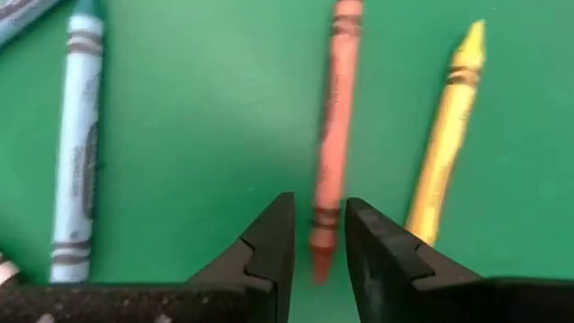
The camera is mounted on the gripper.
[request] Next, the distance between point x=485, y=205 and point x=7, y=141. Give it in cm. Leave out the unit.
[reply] 13.9
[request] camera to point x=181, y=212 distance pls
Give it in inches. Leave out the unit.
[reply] 3.9
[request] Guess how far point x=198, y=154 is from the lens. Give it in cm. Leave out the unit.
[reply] 10.0
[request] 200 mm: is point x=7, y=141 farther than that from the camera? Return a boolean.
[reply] False
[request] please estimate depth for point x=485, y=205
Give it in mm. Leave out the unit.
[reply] 104
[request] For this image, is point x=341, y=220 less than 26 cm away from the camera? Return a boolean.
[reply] True
